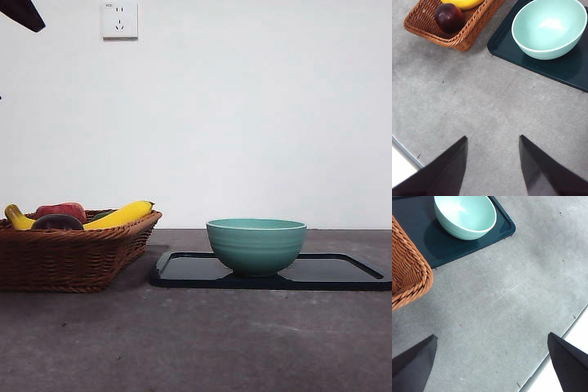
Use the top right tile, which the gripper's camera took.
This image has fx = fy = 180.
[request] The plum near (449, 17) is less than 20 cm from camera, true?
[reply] No.
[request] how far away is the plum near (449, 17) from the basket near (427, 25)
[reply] 9.3 cm.
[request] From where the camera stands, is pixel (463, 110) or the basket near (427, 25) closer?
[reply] Pixel (463, 110).
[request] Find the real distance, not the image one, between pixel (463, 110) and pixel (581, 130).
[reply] 20.7 cm.
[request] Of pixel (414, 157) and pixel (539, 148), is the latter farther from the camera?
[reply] No.
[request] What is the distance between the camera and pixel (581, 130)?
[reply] 27.5 cm.
